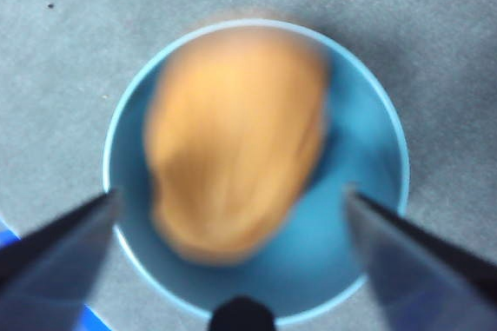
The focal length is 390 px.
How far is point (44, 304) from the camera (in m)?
0.069
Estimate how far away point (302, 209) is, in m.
0.190
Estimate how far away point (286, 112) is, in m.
0.157
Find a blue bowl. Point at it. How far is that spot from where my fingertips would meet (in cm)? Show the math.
Where the fingertips would meet: at (236, 196), depth ~ 13.4 cm
Blue bowl: at (304, 272), depth ~ 16.9 cm
Forward = object depth - fingertip depth = 16.9 - 13.4 = 3.5 cm
Right of the fingertips ~ 2.9 cm
Down from the fingertips ~ 3.9 cm
Distance = sqrt(forward**2 + right**2 + down**2) = sqrt(3.5**2 + 2.9**2 + 3.9**2) = 6.0 cm
